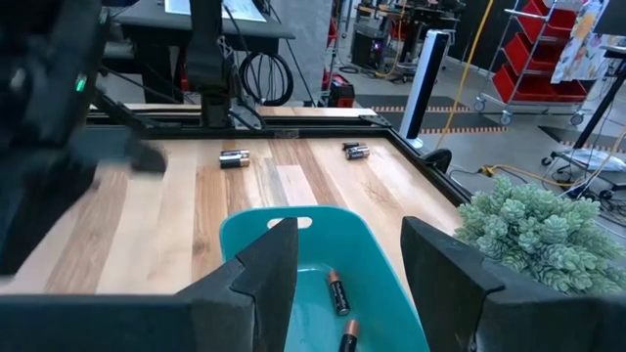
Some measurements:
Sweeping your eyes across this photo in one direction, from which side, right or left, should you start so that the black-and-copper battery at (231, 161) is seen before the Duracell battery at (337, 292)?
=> Left.
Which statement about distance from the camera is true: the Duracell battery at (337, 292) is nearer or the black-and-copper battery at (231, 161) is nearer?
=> The Duracell battery is nearer.
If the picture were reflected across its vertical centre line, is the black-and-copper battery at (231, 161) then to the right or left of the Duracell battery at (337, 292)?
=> Right.
